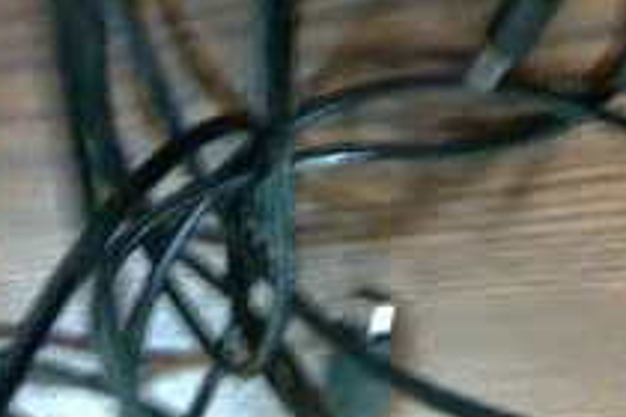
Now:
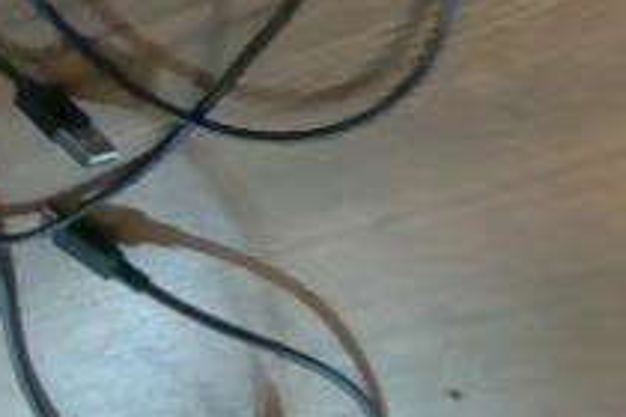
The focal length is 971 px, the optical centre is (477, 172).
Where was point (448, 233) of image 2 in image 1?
out of view
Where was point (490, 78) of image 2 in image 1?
out of view
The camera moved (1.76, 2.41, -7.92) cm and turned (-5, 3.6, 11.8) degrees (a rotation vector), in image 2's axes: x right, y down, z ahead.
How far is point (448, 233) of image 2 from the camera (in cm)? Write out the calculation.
In image 1: out of view, so can't triangulate
Estimated depth: about 28.0 cm
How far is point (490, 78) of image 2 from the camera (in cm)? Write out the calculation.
In image 1: out of view, so can't triangulate
Estimated depth: about 25.2 cm
